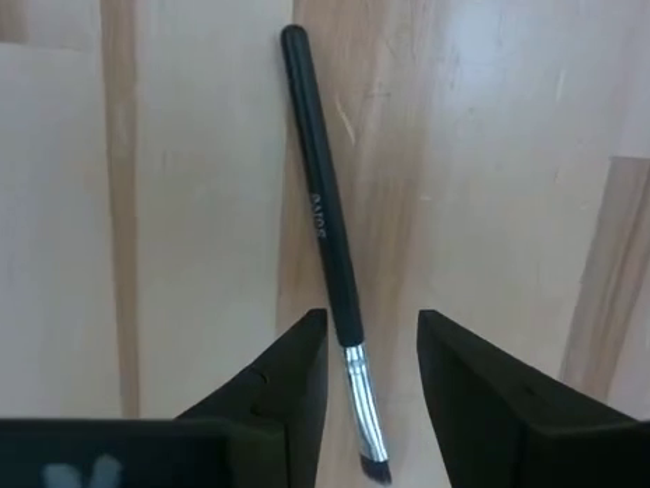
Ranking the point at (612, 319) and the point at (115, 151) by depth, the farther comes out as the point at (612, 319).
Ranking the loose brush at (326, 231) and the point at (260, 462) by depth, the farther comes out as the loose brush at (326, 231).
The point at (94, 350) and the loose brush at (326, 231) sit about 2.8 inches from each other.
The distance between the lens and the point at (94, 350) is 4.8 inches.
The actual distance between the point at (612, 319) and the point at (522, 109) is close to 2.8 inches.
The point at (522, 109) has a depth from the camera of 4.5 inches.
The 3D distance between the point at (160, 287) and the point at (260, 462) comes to 3.3 inches.
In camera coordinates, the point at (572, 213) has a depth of 4.9 inches.
